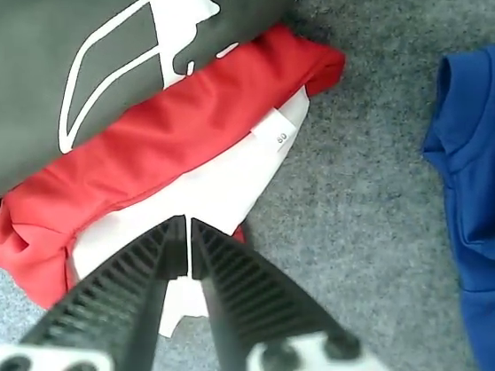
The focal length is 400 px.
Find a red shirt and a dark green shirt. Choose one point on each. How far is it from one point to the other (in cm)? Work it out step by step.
Red shirt: at (176, 131), depth ≈ 18.1 cm
Dark green shirt: at (35, 51), depth ≈ 16.8 cm
Difference across the image ≈ 6.7 cm
Depth difference = 18.1 - 16.8 = 1.3 cm
Straight-line distance = √(difference across the image² + depth difference²) = √(6.7² + 1.3²) = 6.8 cm
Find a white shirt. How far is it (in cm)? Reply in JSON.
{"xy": [211, 185], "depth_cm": 19.2}
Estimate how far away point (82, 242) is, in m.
0.198
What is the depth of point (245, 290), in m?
0.094
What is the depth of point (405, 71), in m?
0.214
